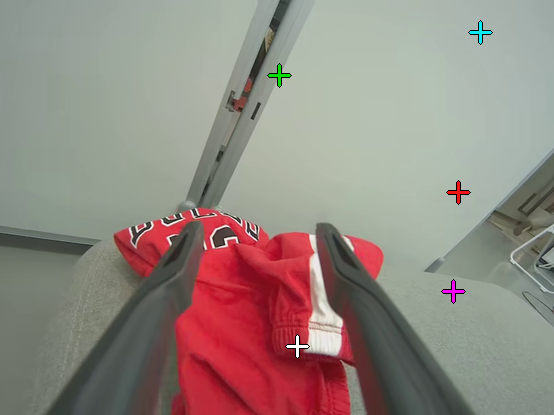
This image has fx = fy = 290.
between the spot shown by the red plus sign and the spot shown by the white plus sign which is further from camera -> The spot shown by the red plus sign
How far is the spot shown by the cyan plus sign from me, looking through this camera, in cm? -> 61.7 cm
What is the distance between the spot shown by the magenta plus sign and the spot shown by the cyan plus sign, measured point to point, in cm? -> 55.5 cm
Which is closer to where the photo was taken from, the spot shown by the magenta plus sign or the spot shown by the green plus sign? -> The spot shown by the green plus sign
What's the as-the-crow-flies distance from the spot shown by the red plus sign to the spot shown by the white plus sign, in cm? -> 96.1 cm
